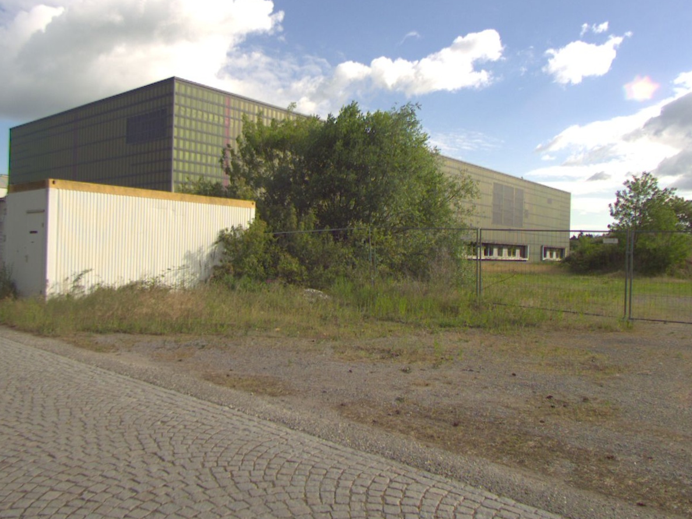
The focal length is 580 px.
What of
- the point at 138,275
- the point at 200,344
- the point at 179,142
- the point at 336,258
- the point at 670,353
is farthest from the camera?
the point at 179,142

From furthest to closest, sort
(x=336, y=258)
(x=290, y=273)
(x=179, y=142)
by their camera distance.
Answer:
(x=179, y=142) > (x=336, y=258) > (x=290, y=273)

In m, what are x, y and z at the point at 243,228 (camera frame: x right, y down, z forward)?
(-2.86, -0.84, 15.86)

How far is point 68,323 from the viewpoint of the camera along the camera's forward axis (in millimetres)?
9532

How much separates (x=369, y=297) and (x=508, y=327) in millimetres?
4194

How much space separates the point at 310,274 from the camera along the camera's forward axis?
1688 centimetres

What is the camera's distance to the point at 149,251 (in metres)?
14.0

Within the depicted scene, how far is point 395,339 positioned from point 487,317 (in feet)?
11.5

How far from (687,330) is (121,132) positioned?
1234 inches

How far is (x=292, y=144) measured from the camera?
22.0 metres

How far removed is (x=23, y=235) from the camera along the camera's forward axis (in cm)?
1282

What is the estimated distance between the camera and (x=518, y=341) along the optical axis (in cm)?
981

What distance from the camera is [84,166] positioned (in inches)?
1452

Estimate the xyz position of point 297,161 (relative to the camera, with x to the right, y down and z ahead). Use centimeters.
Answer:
(-196, -379, 2306)

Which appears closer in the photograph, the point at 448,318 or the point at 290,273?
the point at 448,318

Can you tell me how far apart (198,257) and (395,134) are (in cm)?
836

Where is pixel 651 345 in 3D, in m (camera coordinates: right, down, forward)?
(4.89, 1.33, 9.82)

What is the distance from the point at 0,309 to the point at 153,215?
14.5 ft

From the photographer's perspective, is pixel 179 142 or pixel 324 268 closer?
pixel 324 268

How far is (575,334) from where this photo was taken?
1108cm

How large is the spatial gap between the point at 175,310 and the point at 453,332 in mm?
5197

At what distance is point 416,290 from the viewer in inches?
617

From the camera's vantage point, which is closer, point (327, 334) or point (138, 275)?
point (327, 334)
